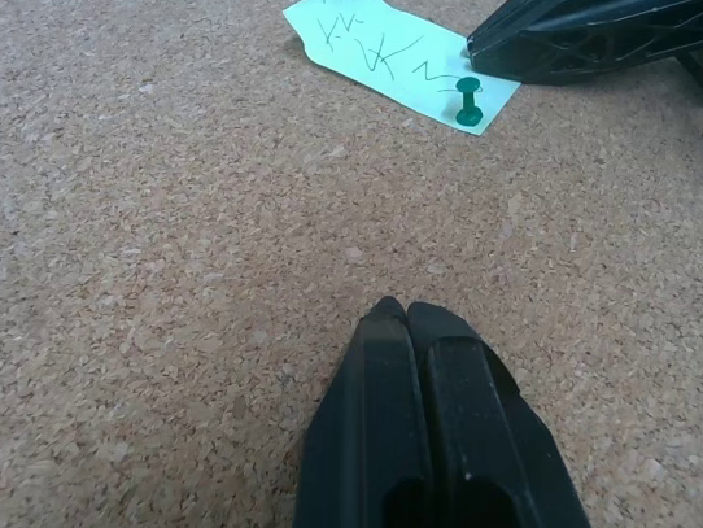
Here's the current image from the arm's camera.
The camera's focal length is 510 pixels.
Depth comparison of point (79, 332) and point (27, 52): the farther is point (27, 52).
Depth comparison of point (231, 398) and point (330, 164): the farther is point (330, 164).
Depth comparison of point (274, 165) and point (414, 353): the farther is point (274, 165).
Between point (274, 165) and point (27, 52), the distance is 92 mm.
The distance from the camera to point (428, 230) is 124 mm.
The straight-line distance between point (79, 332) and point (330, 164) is 72 mm.
